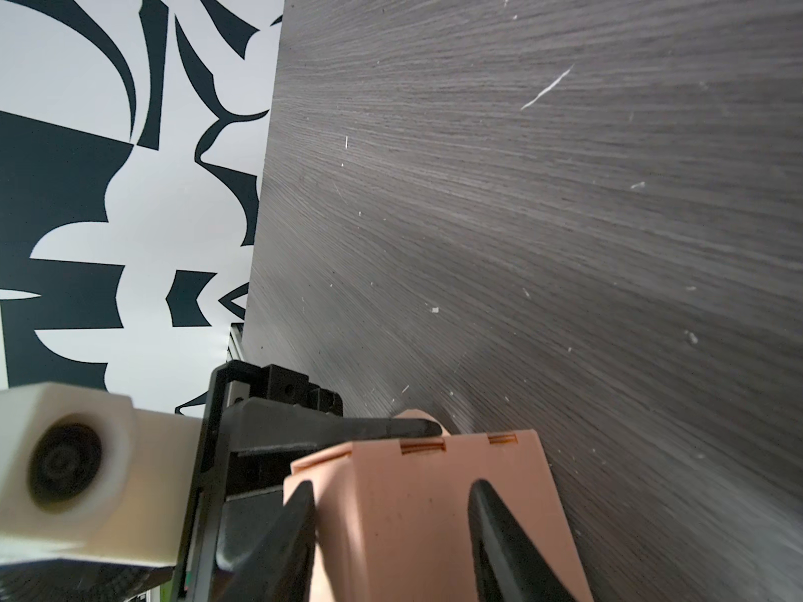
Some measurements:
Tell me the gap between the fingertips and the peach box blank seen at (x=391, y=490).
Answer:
roughly 0.2 cm
